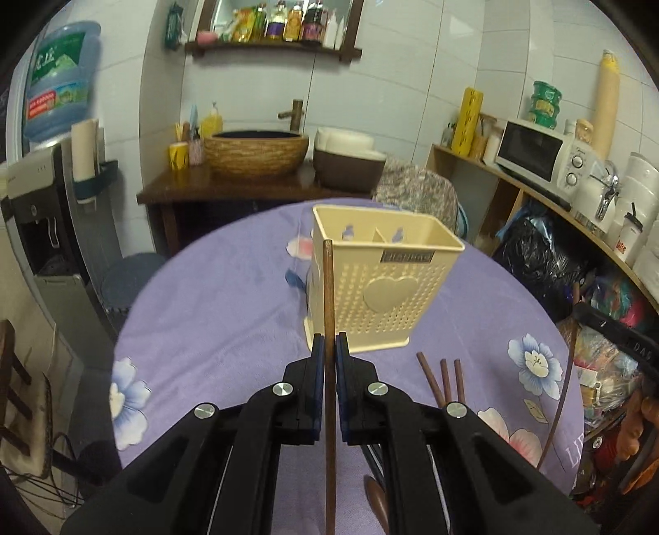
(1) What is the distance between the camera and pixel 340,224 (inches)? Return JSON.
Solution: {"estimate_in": 9.9}
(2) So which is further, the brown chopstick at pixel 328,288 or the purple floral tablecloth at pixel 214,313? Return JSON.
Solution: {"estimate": "purple floral tablecloth"}
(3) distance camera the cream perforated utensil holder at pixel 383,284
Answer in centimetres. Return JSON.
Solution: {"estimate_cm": 22.6}
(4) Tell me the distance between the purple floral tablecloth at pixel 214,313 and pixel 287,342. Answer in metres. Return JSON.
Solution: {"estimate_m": 0.104}
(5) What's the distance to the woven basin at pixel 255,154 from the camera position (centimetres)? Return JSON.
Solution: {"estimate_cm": 67.1}
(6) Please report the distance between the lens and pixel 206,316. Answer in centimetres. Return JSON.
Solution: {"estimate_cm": 29.5}
